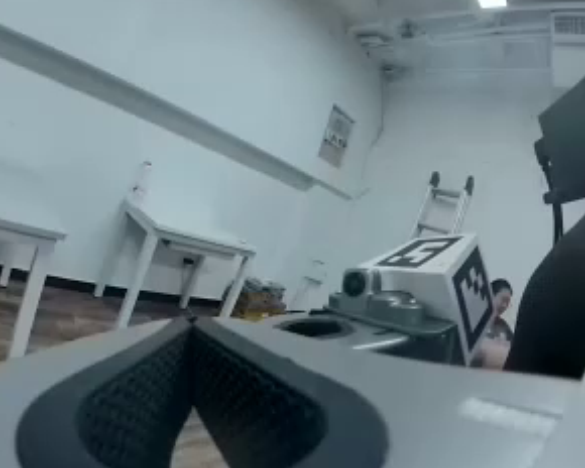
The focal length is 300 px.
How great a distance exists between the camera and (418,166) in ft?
10.61

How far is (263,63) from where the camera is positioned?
2.14m

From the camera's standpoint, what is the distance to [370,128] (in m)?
3.50

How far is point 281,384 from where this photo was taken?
0.08 metres

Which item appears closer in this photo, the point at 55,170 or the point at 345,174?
the point at 55,170

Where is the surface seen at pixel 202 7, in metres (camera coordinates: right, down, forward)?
(-0.523, -1.527, 1.636)

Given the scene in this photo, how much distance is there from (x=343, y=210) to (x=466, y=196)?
1298mm

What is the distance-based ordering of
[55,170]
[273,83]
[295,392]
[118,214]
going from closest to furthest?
[295,392], [55,170], [118,214], [273,83]

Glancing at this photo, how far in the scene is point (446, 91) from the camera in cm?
312.4

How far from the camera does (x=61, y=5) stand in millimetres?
1017

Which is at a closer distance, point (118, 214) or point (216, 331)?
point (216, 331)

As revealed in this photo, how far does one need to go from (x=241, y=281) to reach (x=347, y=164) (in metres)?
1.91

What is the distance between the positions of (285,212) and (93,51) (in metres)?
2.19

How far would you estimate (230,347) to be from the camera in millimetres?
95

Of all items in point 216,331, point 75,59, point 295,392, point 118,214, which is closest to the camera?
point 295,392

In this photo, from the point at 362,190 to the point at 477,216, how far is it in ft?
4.16

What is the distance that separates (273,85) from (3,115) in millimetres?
1956

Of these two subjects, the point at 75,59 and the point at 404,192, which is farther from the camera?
the point at 404,192

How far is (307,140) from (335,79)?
725 mm

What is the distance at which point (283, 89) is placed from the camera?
2364 mm

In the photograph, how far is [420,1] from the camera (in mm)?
2352

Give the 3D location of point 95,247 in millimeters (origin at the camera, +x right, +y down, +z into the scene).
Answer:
(-1280, 130, 1751)

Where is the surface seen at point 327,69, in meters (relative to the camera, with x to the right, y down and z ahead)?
(0.403, -1.534, 2.709)
